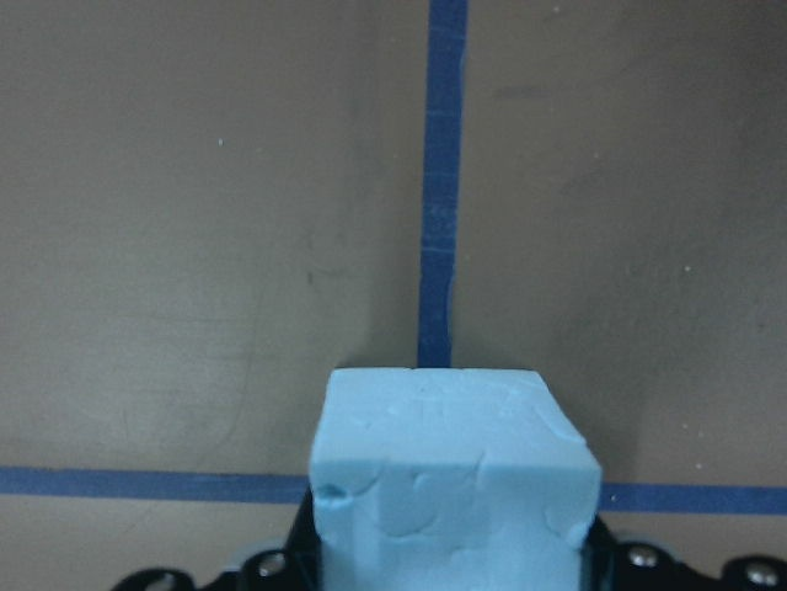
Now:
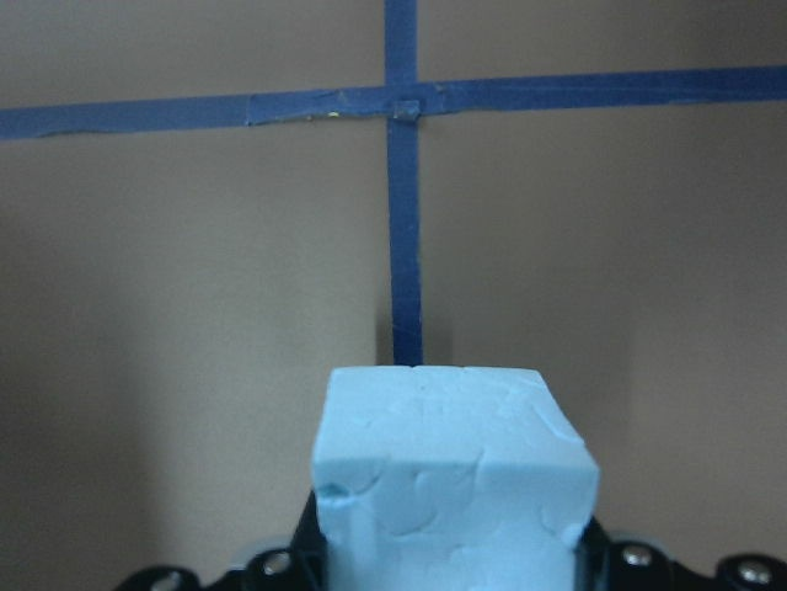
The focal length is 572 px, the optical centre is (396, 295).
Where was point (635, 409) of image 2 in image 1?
out of view
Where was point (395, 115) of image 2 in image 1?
out of view
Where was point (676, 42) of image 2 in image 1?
out of view
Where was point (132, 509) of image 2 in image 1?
out of view
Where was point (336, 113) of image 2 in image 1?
out of view
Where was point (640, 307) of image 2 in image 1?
out of view
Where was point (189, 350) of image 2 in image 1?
out of view
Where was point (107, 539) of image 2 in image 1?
out of view
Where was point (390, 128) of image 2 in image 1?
out of view
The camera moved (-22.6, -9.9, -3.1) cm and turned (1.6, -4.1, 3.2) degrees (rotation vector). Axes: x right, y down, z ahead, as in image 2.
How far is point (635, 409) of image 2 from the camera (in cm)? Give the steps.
In image 1: out of view, so can't triangulate
Depth by eye ≈ 19.5 cm
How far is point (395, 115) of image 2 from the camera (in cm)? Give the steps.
In image 1: out of view, so can't triangulate
Depth by eye ≈ 18.1 cm
